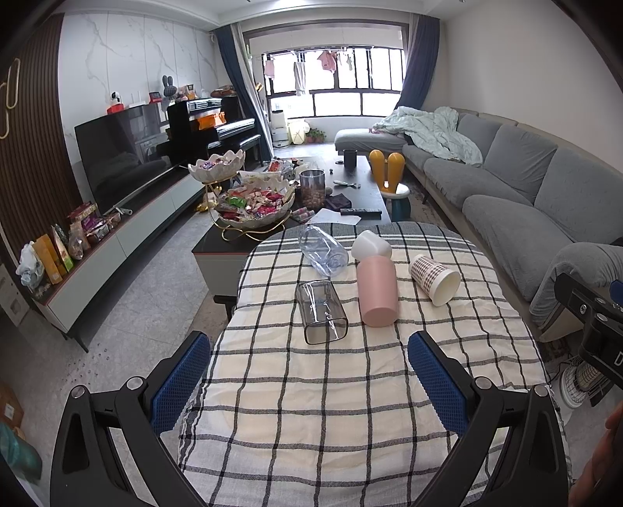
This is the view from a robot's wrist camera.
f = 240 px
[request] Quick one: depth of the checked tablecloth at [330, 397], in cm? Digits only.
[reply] 29.0
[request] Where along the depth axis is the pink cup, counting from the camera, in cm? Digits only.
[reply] 36.2
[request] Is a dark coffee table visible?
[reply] yes
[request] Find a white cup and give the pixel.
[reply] [371, 245]
